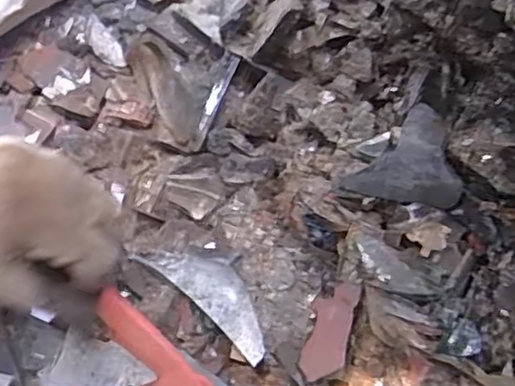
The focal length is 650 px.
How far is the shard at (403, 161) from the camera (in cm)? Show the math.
Opposite edges: (427, 105), (344, 189)
True size: about 9.0 cm
Size in the image = sqrt((427 - 344)^2 + (189 - 105)^2) = 118 px
Depth = focal length * true size / size in the image = 650 * 9.0 / 118 = 49.6 cm
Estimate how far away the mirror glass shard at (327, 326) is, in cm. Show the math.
Opposite edges: (340, 282), (317, 380)
True size: about 7.6 cm
Size in the image = sqrt((340 - 317)^2 + (380 - 282)^2) = 101 px
Depth = focal length * true size / size in the image = 650 * 7.6 / 101 = 48.9 cm
